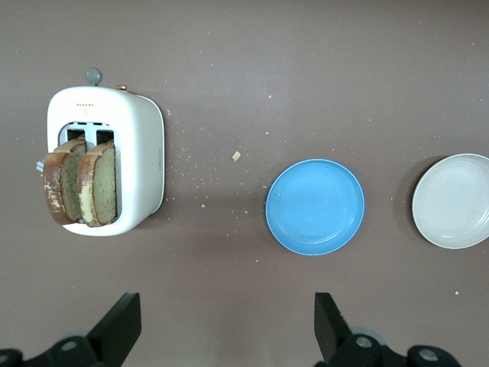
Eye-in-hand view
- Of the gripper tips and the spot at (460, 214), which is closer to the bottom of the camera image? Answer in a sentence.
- The gripper tips are closer to the bottom edge than the spot at (460, 214).
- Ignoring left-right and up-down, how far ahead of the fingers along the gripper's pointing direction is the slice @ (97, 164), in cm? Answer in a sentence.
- To be level with the slice @ (97, 164), the gripper must still advance 21.7 centimetres.
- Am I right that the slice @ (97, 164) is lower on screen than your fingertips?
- No.
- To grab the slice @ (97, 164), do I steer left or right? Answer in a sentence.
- Relative to the end effector, the slice @ (97, 164) falls on the left.
